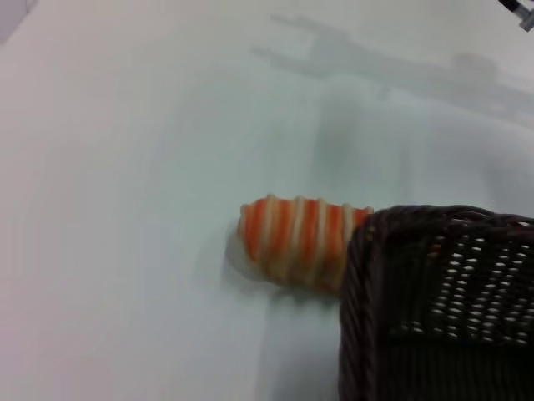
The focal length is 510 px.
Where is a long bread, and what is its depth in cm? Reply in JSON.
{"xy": [296, 241], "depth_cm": 34.9}
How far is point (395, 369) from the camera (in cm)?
34.3
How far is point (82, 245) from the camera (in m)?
0.377
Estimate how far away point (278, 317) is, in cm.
35.9
